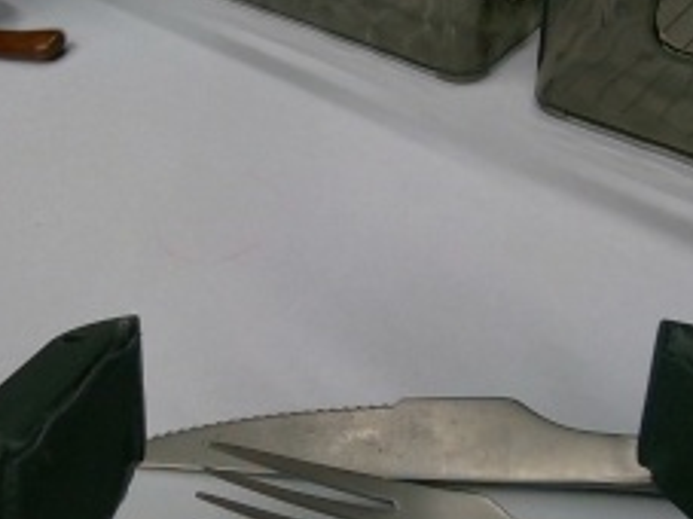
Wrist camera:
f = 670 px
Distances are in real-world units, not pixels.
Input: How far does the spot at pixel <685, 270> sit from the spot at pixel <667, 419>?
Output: 9.1cm
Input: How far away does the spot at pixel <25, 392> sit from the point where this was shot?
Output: 6.8cm
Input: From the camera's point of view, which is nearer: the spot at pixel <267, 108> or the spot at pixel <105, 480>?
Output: the spot at pixel <105, 480>
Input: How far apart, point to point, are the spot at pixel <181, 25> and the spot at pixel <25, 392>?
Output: 24.8cm
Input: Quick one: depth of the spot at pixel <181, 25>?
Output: 28.6cm
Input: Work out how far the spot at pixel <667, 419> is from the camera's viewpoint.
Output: 8.8cm
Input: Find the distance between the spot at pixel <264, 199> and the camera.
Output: 20.4cm
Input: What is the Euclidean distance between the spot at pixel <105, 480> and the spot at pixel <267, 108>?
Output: 18.0cm
